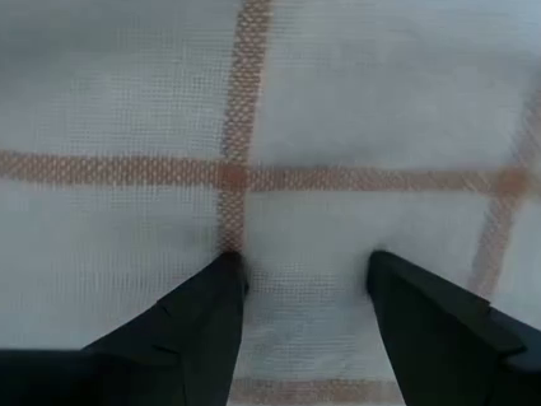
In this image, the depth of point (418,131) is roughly 4in.
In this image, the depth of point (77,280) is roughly 4in.
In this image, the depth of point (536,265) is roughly 4in.
